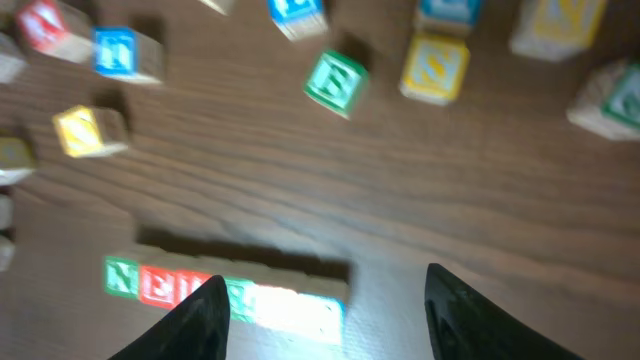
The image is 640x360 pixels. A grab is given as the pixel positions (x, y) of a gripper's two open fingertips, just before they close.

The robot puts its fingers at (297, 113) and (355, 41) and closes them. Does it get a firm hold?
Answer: Yes

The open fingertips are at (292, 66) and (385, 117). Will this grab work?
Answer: Yes

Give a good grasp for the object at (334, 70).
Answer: [[307, 69], [373, 107]]

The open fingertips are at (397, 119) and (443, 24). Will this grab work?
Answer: No

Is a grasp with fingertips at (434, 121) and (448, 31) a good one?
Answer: No

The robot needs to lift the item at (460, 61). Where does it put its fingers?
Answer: [[388, 66], [471, 85]]

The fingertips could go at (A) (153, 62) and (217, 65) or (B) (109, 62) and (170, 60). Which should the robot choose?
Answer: B

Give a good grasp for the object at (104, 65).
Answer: [[126, 101], [146, 17]]

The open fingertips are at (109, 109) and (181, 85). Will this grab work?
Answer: No

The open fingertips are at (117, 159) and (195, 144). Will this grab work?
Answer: No

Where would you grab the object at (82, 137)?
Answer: [[88, 86], [114, 182]]

